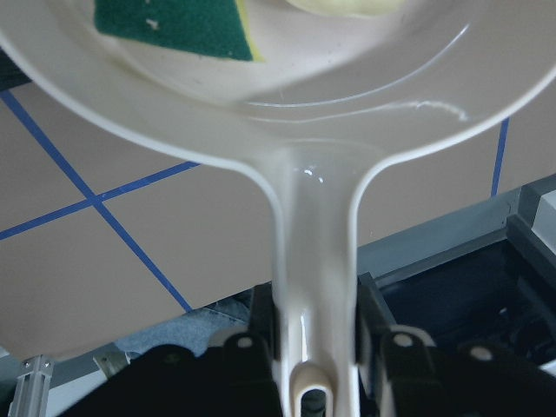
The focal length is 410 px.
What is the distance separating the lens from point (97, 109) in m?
0.135

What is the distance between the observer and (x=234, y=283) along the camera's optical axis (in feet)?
1.852

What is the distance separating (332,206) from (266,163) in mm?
29

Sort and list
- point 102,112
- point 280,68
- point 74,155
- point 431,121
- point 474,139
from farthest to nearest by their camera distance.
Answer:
point 474,139 → point 74,155 → point 280,68 → point 431,121 → point 102,112

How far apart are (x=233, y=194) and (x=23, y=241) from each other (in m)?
0.227

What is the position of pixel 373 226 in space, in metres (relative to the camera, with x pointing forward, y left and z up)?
(0.567, -0.123, -0.026)

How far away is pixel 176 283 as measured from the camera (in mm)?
535

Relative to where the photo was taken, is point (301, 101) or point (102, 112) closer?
point (102, 112)

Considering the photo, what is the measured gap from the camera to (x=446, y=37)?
185 millimetres

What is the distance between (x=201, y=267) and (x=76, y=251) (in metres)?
0.146

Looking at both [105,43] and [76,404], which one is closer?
[76,404]

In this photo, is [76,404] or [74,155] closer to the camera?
[76,404]

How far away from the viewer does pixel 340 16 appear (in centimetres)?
18.0

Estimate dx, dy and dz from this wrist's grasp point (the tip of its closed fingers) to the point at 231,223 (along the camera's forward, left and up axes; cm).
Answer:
(33.2, 7.7, 1.9)

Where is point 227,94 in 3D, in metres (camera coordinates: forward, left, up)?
(0.183, 0.026, 0.051)

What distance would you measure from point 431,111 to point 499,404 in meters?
0.116

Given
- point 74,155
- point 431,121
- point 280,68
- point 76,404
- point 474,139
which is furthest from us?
point 474,139

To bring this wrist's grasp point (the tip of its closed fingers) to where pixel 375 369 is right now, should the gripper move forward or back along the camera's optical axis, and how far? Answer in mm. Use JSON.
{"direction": "back", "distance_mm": 41}

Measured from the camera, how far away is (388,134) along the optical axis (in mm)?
163

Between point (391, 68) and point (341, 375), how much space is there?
13.5 centimetres

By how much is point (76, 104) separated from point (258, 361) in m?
0.097

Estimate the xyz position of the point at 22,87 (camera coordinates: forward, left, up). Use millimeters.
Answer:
(329, 215, 98)

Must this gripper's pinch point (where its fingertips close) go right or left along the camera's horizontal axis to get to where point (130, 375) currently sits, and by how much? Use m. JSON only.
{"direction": "left", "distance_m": 0.048}

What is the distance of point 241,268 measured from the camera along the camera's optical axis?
0.547 m

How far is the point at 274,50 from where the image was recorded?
183mm

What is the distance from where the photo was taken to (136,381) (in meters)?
0.093

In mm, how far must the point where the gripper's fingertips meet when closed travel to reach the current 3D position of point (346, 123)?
79
